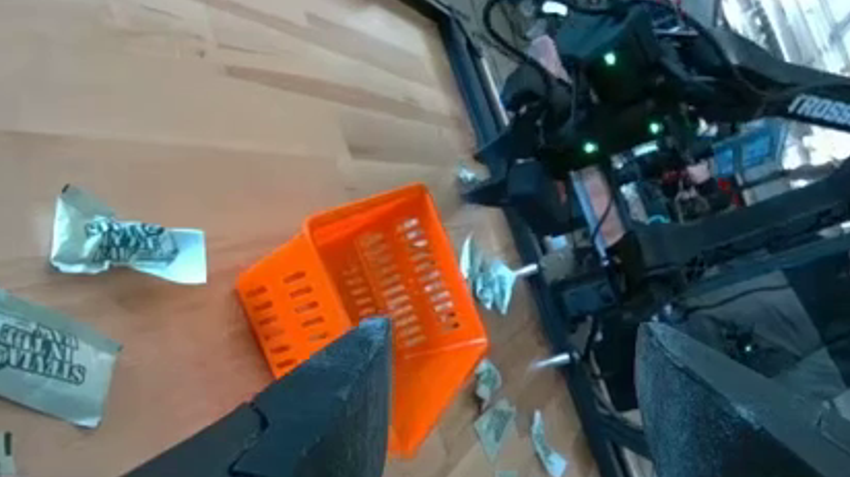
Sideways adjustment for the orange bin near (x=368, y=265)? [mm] Left: 71 mm.
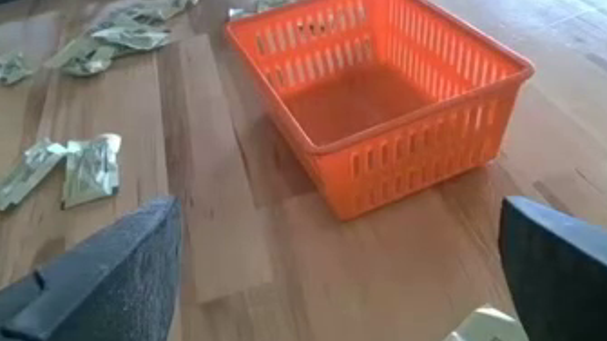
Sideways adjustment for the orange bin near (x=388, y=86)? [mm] Right: 50 mm.
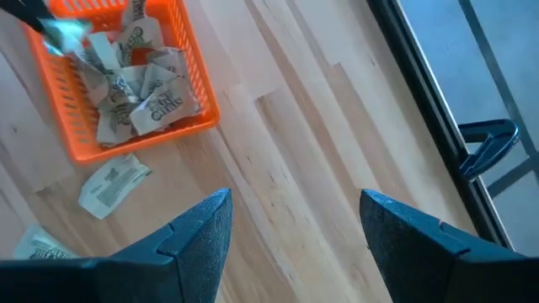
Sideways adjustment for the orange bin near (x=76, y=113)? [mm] Left: 169 mm.
